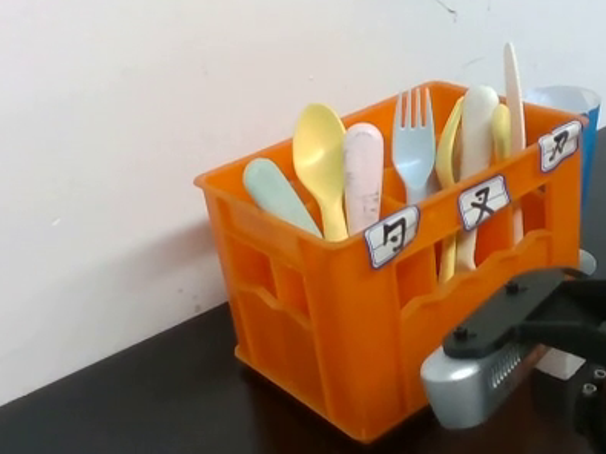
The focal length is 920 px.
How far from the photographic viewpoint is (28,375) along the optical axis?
0.624 metres

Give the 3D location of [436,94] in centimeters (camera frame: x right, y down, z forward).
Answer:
(9.2, -9.2, 63.9)

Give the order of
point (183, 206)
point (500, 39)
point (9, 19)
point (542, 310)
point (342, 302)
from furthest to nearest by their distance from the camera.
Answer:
1. point (500, 39)
2. point (183, 206)
3. point (9, 19)
4. point (342, 302)
5. point (542, 310)

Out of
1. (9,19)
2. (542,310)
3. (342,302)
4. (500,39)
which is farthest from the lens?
(500,39)

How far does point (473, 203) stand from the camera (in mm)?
507

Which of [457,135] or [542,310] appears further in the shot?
[457,135]

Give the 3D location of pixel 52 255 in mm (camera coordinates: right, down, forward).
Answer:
(-159, 19, 610)

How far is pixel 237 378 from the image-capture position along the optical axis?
1.968 feet

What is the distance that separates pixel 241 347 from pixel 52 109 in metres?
0.188

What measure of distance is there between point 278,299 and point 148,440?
11.7 cm

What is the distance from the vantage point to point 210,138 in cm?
64.9

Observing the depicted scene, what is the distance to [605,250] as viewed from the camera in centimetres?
67.7

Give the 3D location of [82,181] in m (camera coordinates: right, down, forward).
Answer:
(-0.140, -0.029, 0.607)

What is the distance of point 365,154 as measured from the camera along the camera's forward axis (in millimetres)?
513

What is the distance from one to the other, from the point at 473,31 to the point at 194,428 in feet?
1.310

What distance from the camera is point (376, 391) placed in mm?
510

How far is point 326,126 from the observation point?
534 mm

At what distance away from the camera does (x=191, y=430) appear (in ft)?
1.839

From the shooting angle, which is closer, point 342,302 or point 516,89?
point 342,302

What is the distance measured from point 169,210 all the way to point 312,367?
0.589ft

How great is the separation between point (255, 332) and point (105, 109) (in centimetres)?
17.0

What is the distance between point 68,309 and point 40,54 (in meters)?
0.167

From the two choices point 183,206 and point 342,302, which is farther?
point 183,206
